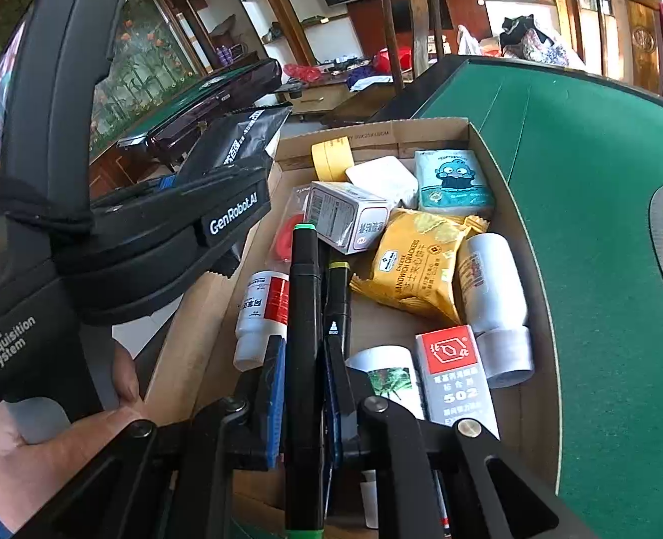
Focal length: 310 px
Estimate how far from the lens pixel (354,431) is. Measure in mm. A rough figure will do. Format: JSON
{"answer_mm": 71}
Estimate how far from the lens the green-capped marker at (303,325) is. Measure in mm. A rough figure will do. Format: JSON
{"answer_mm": 121}
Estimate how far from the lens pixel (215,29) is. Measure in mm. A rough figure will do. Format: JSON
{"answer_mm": 2368}
